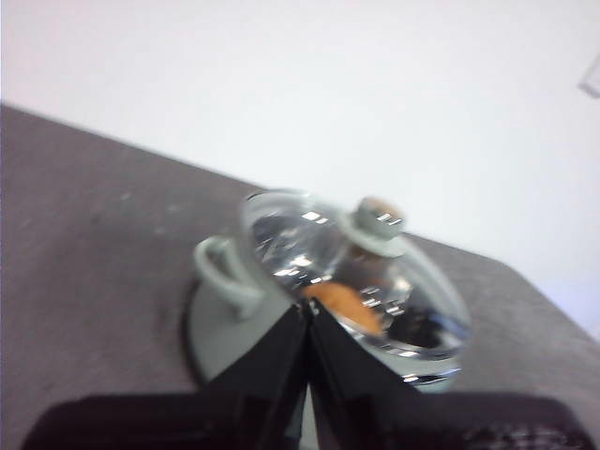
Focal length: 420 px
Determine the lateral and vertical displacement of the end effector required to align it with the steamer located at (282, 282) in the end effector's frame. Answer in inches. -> left: 0.7 in and down: 3.0 in
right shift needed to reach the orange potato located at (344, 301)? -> yes
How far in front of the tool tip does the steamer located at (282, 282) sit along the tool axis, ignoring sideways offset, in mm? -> 161 mm
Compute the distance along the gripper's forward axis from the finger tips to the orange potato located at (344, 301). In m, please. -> 0.226 m
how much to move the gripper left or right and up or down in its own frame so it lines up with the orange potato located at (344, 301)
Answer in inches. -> right: 1.4 in and down: 5.1 in
